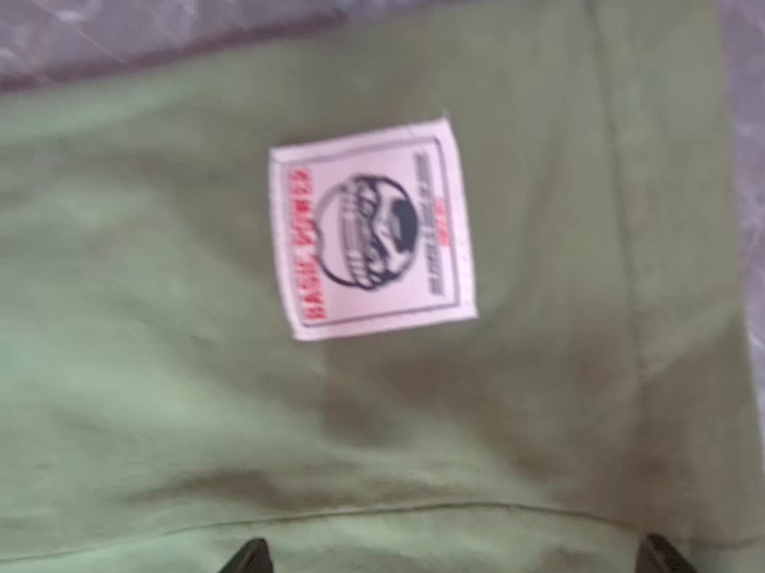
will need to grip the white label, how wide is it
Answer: About 4.6 cm
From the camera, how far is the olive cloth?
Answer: About 11.8 cm
